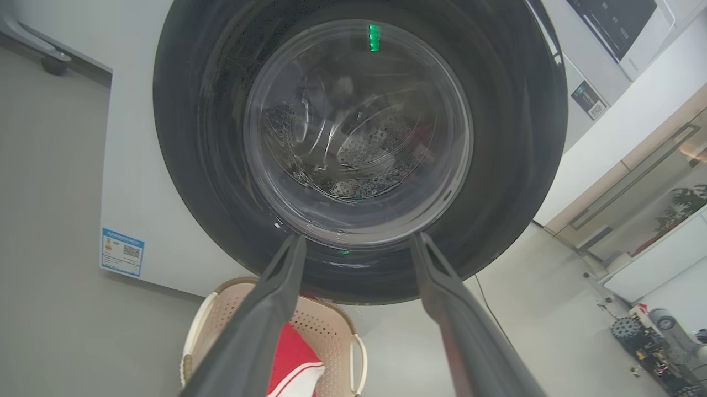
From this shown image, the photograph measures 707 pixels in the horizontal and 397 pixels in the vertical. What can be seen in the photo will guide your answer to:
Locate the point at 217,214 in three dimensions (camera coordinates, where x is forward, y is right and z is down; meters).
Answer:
(0.387, -0.197, 0.006)

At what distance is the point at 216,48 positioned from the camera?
276mm

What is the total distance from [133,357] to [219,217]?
271 mm

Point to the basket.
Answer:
(193,342)

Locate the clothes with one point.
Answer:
(290, 364)

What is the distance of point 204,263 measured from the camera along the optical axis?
478 mm

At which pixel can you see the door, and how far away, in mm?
(210, 182), 365 mm

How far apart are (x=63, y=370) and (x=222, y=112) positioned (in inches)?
16.40

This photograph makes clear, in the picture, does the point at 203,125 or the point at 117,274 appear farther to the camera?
the point at 117,274

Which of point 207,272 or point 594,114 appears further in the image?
point 207,272

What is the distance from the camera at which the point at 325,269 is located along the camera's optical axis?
0.42m

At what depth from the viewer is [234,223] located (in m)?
0.40

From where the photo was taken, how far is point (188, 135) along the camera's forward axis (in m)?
0.33

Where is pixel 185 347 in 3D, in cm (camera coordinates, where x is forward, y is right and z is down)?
(35.9, -22.9, 18.6)

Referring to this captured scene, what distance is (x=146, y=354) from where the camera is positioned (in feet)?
1.38

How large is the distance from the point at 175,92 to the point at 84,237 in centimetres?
36.7

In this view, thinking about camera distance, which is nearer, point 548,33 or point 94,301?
point 548,33

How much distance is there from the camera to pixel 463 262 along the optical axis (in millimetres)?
371

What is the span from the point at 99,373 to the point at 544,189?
0.65 m

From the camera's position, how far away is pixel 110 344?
0.40 m
